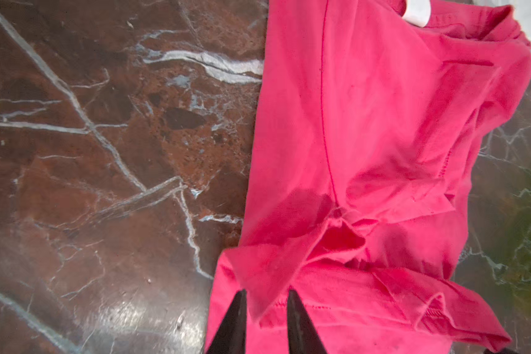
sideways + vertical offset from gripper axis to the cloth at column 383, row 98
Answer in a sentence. Slide 0.109 m to the right and 0.068 m up.
